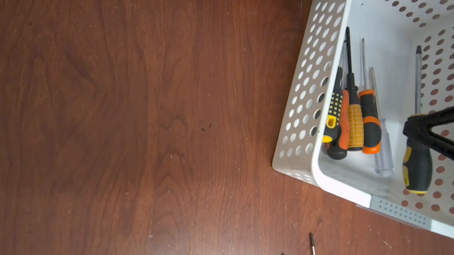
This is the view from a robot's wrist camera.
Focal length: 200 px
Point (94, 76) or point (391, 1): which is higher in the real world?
point (391, 1)

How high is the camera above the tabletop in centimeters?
20.9

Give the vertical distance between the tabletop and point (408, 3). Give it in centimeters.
2.9

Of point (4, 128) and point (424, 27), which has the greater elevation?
point (424, 27)

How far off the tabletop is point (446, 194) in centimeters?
6.0

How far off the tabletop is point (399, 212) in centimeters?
8.3

